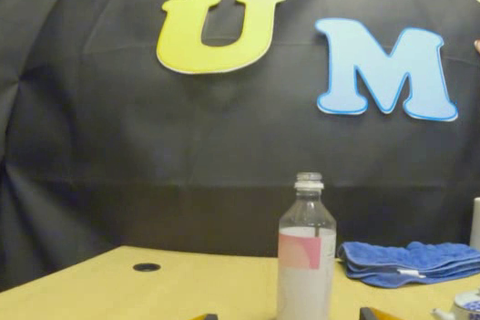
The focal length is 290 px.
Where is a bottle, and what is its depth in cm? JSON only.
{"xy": [306, 237], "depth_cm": 28.2}
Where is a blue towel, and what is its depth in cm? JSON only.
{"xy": [387, 267], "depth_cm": 49.9}
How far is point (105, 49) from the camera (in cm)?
63.4
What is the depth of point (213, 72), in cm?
63.7
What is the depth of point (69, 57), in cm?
63.0
